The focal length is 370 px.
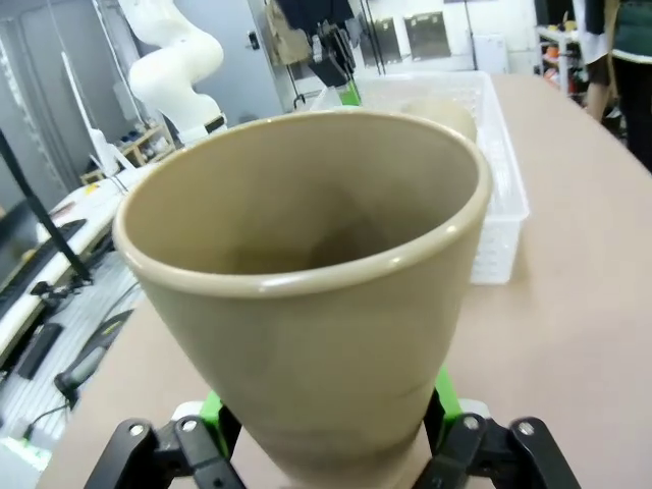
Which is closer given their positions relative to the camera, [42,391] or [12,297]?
[42,391]

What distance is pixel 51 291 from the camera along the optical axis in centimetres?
67.6

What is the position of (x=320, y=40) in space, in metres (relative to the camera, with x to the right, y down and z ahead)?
(-0.012, -0.239, 0.364)

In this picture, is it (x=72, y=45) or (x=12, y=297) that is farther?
(x=72, y=45)

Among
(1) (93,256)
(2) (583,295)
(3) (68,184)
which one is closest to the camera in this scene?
(2) (583,295)

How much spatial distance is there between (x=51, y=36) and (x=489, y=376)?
3.482 metres

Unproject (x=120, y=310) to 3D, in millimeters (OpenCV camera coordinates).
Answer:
(-404, 105, 629)

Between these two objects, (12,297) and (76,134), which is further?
(76,134)

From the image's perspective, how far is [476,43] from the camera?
304.7 cm

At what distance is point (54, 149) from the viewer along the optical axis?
7.307ft

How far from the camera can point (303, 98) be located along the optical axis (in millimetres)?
3958

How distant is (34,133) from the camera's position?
2019 mm

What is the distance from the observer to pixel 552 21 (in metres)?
2.814

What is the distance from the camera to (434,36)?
324.9 centimetres

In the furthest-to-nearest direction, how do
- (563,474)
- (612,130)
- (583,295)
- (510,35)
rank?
(510,35) → (612,130) → (583,295) → (563,474)

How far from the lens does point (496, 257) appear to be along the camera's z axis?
0.247 meters

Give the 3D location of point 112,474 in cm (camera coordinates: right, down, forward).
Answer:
(-5.6, 5.6, 7.1)

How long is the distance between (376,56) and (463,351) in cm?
392.4

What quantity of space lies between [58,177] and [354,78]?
2.857 m

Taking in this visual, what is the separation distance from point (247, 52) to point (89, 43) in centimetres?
159.5

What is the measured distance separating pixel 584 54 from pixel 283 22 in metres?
2.802

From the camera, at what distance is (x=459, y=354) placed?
0.763 ft

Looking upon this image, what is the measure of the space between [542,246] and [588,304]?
2.91 inches
